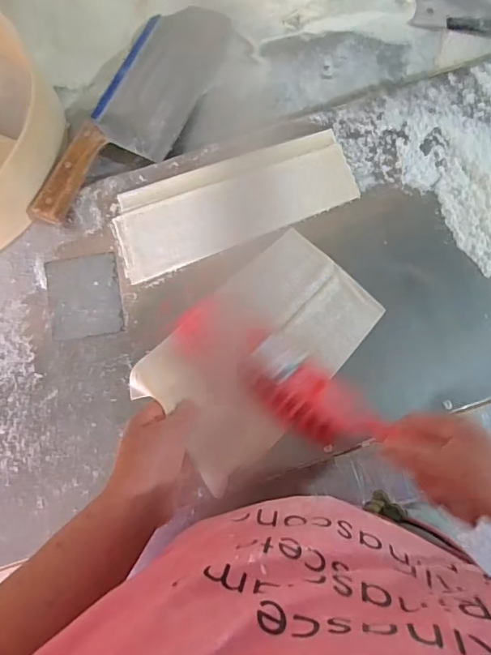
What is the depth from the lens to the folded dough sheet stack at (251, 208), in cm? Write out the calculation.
Opposite edges: (118, 244), (344, 156)
True size parallel to the image plane ~ 25.4 cm
Apparent size = sqrt((344 - 118)**2 + (244 - 156)**2) = 243 px
Focal length ~ 480 px
Distance from the camera = focal length * true size / apparent size = 480 * 25.4 / 243 = 50.2 cm
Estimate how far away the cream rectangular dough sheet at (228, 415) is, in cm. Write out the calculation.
Opposite edges: (195, 468), (379, 303)
True size parallel to the image plane ~ 24.1 cm
Apparent size = sqrt((379 - 195)**2 + (468 - 303)**2) = 247 px
Distance from the camera = focal length * true size / apparent size = 480 * 24.1 / 247 = 46.8 cm
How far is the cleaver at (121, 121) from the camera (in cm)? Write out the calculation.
Opposite edges: (197, 6), (59, 224)
True size parallel to the image plane ~ 28.6 cm
Apparent size = sqrt((197 - 59)**2 + (224 - 6)**2) = 258 px
Distance from the camera = focal length * true size / apparent size = 480 * 28.6 / 258 = 53.2 cm
